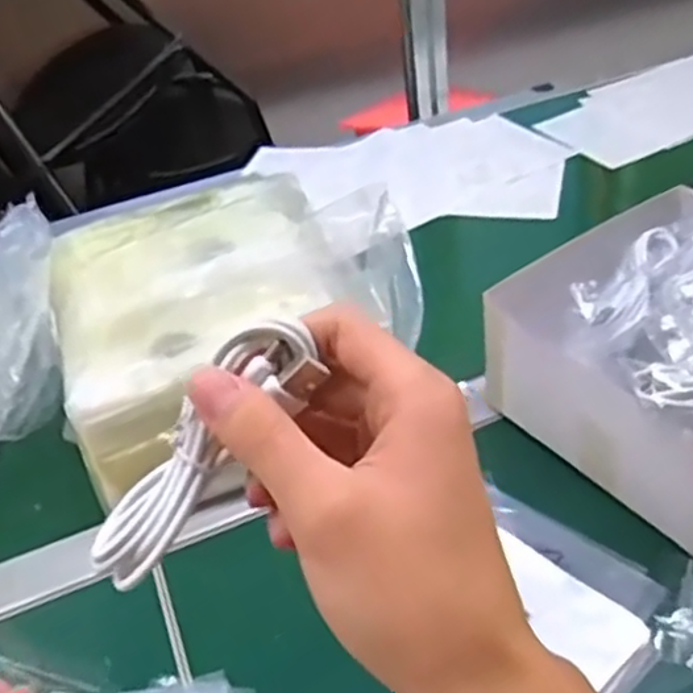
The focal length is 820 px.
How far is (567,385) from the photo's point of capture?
480 millimetres

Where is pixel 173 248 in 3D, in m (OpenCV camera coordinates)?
(-0.117, -0.067, 0.570)

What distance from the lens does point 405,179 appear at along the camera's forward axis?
0.85 m

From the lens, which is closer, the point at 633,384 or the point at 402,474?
the point at 402,474

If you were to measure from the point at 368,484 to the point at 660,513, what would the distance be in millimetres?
302

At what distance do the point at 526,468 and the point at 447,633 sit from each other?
33.7 centimetres

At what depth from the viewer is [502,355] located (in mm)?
533

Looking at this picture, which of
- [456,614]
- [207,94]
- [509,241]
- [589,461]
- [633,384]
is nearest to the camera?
[456,614]

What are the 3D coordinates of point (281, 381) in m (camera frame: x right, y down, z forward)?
(-0.019, 0.011, 0.253)

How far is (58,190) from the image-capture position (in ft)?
4.40

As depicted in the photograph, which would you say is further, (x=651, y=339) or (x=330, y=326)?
(x=651, y=339)

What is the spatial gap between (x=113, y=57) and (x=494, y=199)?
3.333 feet

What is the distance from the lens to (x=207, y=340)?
0.50 m

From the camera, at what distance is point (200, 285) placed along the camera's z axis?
1.754ft

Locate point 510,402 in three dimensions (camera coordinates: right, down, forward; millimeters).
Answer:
(112, 38, 549)

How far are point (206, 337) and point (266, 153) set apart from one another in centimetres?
48.9

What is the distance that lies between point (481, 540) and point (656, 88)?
3.321 feet

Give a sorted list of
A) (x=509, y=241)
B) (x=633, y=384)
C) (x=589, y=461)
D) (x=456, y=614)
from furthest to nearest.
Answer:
(x=509, y=241) → (x=589, y=461) → (x=633, y=384) → (x=456, y=614)

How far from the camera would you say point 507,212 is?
30.81 inches

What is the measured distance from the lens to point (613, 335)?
48.1 centimetres

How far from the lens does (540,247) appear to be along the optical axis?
775 mm

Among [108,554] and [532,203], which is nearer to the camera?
[108,554]

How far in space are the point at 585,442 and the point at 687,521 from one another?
0.246 ft
